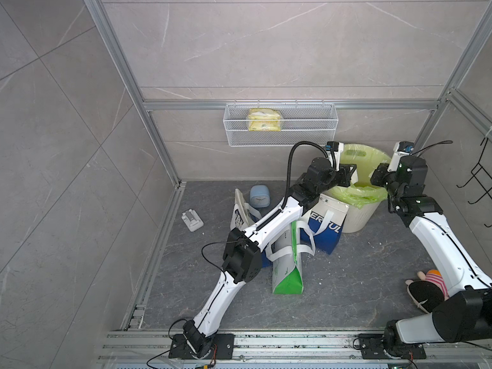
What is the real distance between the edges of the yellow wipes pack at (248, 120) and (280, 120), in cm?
12.1
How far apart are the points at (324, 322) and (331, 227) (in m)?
0.327
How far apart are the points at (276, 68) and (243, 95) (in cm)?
16.5
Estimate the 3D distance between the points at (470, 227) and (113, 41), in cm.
138.2
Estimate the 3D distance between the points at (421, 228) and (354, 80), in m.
0.625
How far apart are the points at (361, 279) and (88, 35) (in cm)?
120.7
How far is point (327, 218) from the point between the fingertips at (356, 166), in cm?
20.7
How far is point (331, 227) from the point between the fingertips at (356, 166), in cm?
23.4
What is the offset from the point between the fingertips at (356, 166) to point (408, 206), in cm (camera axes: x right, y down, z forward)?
3.9, 13.3, -25.0
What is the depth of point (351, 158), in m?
0.970
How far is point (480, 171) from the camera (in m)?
0.769
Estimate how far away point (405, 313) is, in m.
0.823
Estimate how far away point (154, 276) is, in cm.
91.2
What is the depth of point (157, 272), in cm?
91.7
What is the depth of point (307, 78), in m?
0.871
